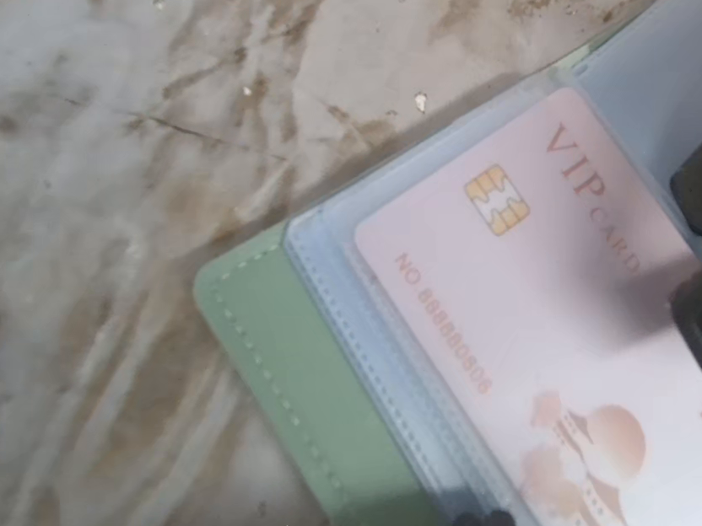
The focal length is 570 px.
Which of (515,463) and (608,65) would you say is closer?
(515,463)

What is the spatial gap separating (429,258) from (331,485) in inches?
1.60

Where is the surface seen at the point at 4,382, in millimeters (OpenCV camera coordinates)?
(-55, 18, 111)

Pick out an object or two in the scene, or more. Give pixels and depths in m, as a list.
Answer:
- sleeves (672, 82): 0.120 m

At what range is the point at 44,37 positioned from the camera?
0.420 ft

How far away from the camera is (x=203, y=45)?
128mm

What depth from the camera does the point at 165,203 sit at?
119 mm

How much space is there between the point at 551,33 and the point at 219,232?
0.088 meters

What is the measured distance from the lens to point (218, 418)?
10.9 cm

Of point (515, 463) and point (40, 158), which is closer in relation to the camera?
point (515, 463)

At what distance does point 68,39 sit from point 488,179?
0.088m

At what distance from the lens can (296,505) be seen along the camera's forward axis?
0.345 ft

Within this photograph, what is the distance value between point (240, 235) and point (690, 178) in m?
0.093

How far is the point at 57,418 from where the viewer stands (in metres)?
0.110

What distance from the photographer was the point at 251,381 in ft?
0.358

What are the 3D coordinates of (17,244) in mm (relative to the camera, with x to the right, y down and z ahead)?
(-56, -4, 117)

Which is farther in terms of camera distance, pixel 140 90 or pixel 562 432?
pixel 140 90

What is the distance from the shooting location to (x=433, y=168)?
11.3 cm
